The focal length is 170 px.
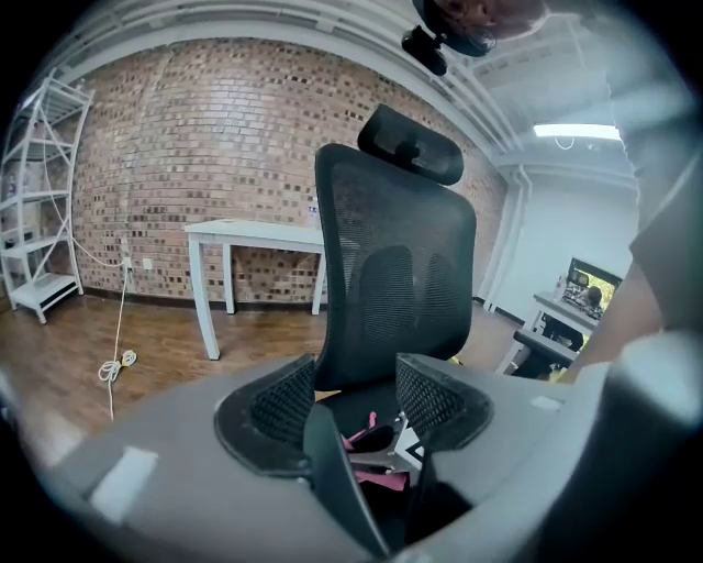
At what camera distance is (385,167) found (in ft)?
1.207

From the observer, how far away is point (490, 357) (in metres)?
1.212

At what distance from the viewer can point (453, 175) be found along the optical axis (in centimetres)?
42.9

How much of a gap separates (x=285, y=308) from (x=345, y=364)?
121.5 cm

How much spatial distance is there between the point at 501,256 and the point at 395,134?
10.296ft

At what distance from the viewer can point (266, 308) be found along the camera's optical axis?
1.302 meters

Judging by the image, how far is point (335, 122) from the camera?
1.000 m

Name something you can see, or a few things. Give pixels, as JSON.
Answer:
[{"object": "cloth", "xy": [367, 434]}]

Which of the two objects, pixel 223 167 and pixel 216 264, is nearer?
pixel 223 167

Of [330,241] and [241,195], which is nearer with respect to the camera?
[330,241]

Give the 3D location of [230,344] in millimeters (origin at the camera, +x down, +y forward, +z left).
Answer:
(436, 873, 785)

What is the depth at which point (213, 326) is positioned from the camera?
961mm

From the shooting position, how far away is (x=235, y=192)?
3.086ft

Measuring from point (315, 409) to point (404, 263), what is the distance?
364mm

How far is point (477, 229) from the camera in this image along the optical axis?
2.083m

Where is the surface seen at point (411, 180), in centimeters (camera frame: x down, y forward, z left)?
(-25.7, 39.6, -15.6)

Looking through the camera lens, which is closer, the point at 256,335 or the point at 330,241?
the point at 330,241

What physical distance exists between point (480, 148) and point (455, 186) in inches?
35.07
